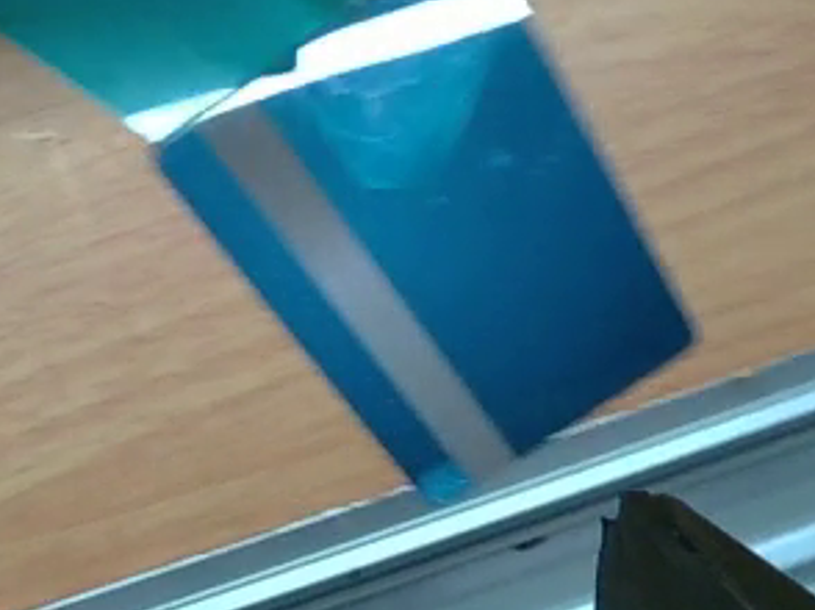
Input: Give me the width of the thin credit card at x=411, y=192, please.
(A) 53 millimeters
(B) 15 millimeters
(C) 28 millimeters
(D) 8 millimeters
Output: (A) 53 millimeters
Input: Let me know the depth of the thin credit card at x=411, y=192.
(A) 39 millimeters
(B) 159 millimeters
(C) 78 millimeters
Output: (B) 159 millimeters
